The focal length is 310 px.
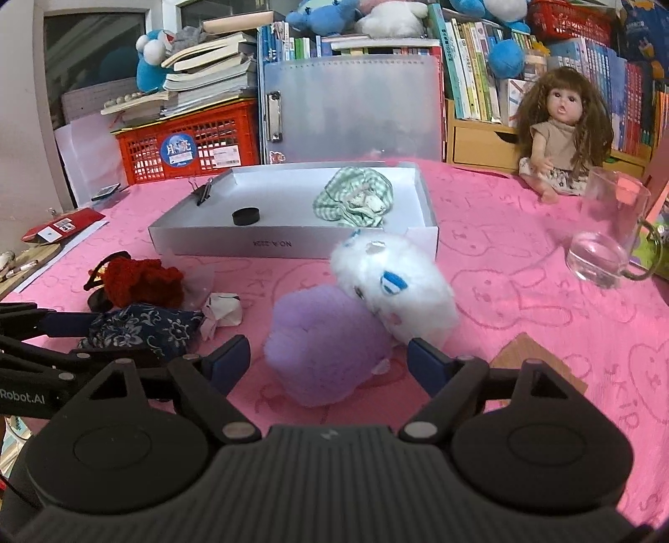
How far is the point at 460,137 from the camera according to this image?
0.508m

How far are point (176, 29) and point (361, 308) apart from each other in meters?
0.986

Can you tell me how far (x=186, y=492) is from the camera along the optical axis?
0.037m

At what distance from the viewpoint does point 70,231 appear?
1.297 ft

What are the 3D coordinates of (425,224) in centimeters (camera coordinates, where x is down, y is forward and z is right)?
(-4.6, 32.7, 10.2)

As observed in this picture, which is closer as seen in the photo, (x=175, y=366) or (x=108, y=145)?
(x=175, y=366)

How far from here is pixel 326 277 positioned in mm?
263

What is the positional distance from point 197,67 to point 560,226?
0.687 m

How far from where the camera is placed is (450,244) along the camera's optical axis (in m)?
0.296

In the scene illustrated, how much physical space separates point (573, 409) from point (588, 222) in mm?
294

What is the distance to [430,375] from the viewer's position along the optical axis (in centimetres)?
10.5

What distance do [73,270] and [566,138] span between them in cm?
77.5

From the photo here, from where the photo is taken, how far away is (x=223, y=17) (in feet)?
1.526

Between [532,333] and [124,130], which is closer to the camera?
[532,333]

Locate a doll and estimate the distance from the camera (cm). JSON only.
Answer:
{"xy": [556, 133], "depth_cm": 38.3}

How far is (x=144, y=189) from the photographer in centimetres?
58.3

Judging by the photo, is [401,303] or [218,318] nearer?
[401,303]

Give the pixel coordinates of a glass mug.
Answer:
(606, 233)

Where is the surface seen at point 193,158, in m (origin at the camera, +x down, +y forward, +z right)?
(-0.236, 0.606, -0.301)
